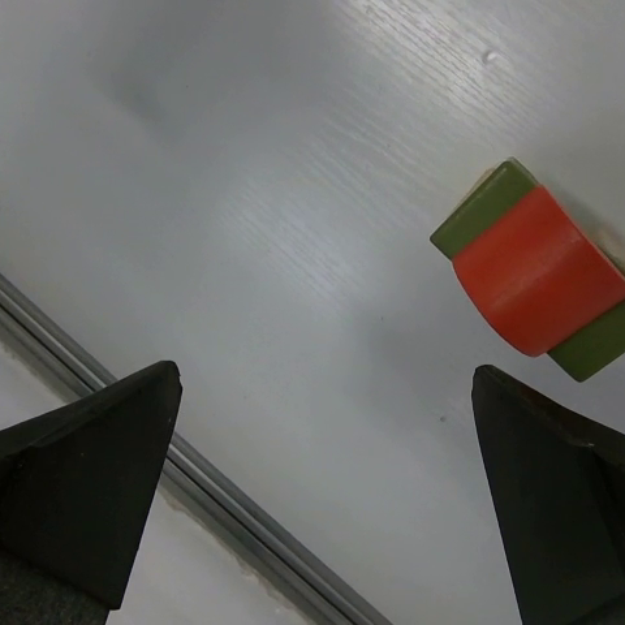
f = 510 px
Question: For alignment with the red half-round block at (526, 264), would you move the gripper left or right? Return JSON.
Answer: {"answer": "right"}

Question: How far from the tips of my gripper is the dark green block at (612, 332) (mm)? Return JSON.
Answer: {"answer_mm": 79}

